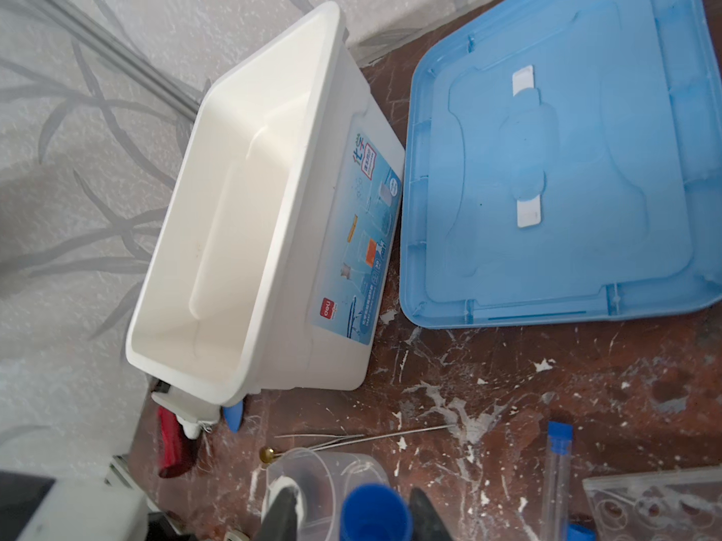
To slide the blue-capped test tube at x=560, y=432 to the horizontal centre of the photo, which way should it move, left or right?
Left

Sweeping the blue cap at x=377, y=521 farther from the blue lid at x=577, y=210: fingers go on which side of the blue cap at x=377, y=521, left or right, in the camera view?
Right

Reading the picture downward from its upper edge, which comes last, the blue cap at x=377, y=521 or the blue lid at x=577, y=210?
The blue cap

Shifting the blue lid at x=577, y=210 which way, right or left in the camera view, would widen the horizontal gap between it and the label at x=343, y=307?
Right

Going straight to the blue cap at x=377, y=521 from the blue-capped test tube at x=560, y=432, does the wrist move toward the image's left or right side?
Left

